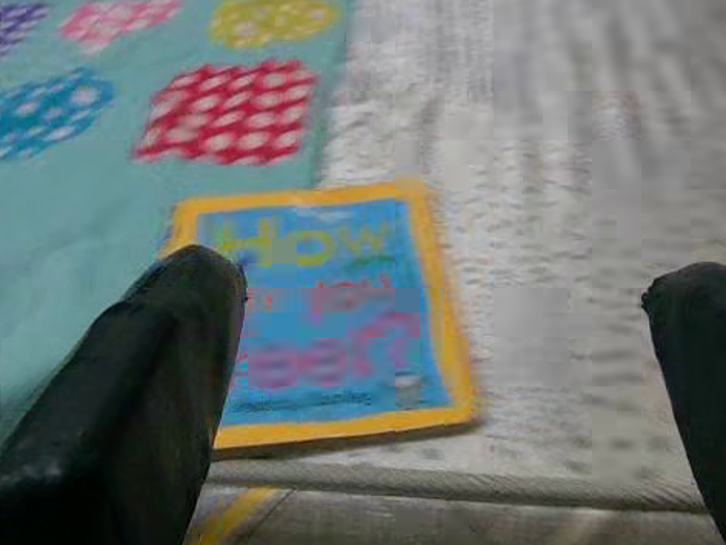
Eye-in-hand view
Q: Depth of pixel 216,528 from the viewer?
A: It's about 299 mm away.
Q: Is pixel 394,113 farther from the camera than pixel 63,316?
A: Yes
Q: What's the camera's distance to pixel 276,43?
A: Somewhere near 602 mm.
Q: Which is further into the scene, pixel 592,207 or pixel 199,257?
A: The more distant is pixel 592,207.
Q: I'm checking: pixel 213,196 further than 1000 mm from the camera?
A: No
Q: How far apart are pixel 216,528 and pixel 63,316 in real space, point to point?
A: roughly 157 mm
